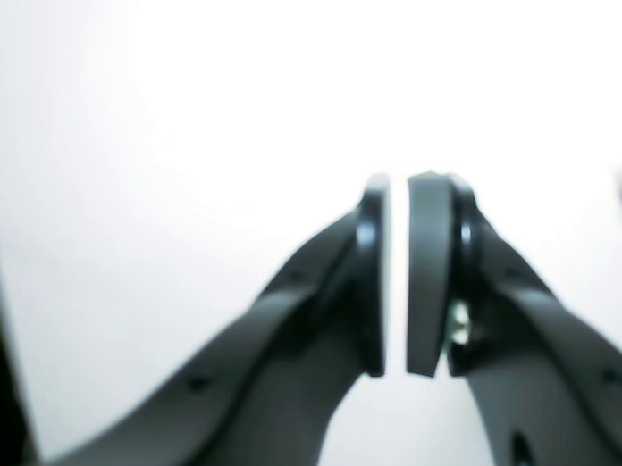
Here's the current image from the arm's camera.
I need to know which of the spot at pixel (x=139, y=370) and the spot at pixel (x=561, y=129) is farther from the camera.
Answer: The spot at pixel (x=139, y=370)
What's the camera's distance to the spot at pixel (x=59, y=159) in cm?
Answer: Approx. 35.1cm
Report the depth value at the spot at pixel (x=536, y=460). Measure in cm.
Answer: Approx. 6.8cm
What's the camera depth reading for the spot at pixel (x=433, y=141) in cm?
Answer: Approx. 21.6cm
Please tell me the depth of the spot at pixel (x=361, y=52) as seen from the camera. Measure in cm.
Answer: Approx. 23.6cm
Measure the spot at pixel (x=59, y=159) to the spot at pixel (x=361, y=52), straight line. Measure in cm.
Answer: Approx. 21.9cm
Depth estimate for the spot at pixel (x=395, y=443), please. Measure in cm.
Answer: Approx. 22.5cm
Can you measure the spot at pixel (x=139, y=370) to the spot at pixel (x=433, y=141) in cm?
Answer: Approx. 22.0cm
